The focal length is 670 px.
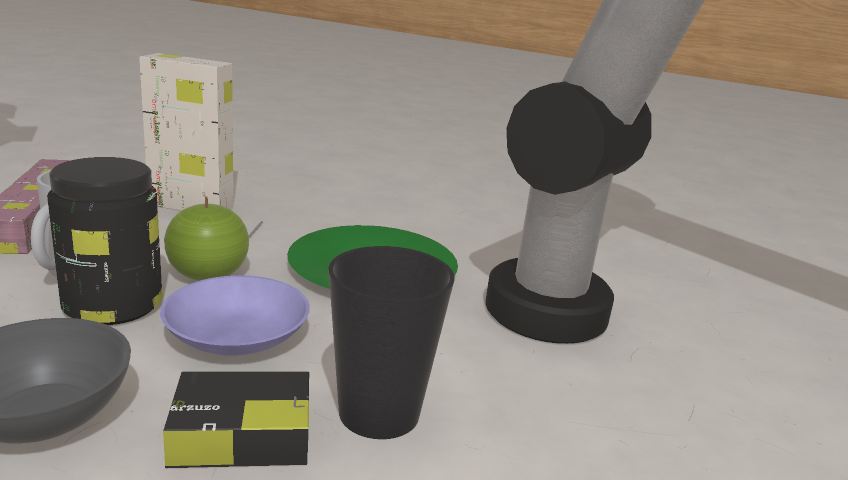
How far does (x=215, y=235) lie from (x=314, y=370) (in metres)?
0.17

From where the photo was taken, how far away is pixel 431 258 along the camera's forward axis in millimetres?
469

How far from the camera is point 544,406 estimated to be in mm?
513

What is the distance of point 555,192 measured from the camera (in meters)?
0.56

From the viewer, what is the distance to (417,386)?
44.9 cm

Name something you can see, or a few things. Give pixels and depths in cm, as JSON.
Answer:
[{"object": "box", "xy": [188, 129], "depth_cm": 76.1}, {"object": "jar", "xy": [105, 239], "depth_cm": 52.3}]

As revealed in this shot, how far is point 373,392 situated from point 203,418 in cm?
10.6

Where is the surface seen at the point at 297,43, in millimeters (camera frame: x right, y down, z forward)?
(-427, -663, 2276)

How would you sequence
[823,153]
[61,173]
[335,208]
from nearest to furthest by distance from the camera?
[61,173] < [335,208] < [823,153]

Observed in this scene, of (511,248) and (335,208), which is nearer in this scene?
(511,248)

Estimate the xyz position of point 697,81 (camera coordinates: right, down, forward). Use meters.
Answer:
(0.976, -0.566, 2.406)

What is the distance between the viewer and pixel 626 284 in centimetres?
73.5

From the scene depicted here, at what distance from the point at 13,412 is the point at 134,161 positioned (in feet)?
0.72

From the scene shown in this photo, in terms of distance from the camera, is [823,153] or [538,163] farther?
[823,153]

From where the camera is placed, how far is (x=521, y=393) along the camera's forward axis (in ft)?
1.73

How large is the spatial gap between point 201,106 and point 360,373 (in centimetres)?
44.1

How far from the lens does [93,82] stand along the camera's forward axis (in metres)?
1.40

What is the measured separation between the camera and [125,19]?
7.899 feet
